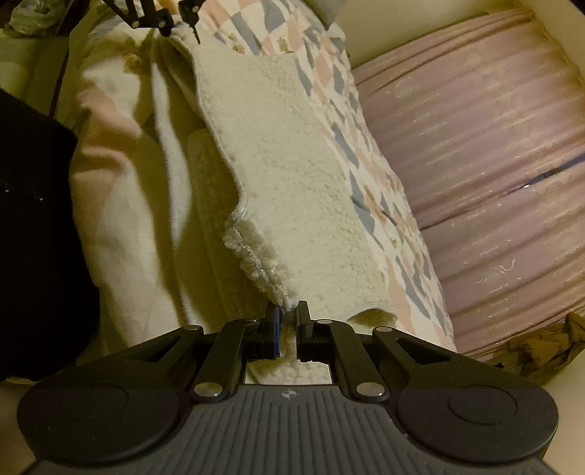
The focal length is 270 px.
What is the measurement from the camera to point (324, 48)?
41.74 inches

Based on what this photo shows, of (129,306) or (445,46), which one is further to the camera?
(445,46)

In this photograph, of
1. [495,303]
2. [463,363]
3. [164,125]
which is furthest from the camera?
[495,303]

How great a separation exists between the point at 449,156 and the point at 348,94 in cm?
100.3

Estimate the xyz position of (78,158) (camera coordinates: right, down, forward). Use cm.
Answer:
(-16.0, -6.7, 15.1)

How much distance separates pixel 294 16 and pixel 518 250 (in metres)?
2.006

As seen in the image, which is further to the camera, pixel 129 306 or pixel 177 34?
pixel 177 34

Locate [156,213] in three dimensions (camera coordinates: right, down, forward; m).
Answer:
(-0.087, -0.022, 0.161)

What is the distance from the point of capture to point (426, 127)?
1765mm

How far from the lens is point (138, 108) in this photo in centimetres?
17.8

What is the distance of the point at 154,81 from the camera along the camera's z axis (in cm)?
17.8

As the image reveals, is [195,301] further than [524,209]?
No

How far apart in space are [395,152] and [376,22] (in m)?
1.069

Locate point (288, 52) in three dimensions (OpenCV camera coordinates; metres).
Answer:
(-0.007, -0.614, 0.700)

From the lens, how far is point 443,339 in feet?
2.274

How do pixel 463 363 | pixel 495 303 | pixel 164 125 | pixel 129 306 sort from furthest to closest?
pixel 495 303, pixel 164 125, pixel 129 306, pixel 463 363

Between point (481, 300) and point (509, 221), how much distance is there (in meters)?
0.621

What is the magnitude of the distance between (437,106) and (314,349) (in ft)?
7.407

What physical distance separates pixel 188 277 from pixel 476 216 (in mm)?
2049

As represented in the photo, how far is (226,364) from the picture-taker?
0.066m

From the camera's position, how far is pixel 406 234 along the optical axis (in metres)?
1.005

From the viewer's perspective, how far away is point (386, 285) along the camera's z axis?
0.564m

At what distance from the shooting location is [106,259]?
0.140 m
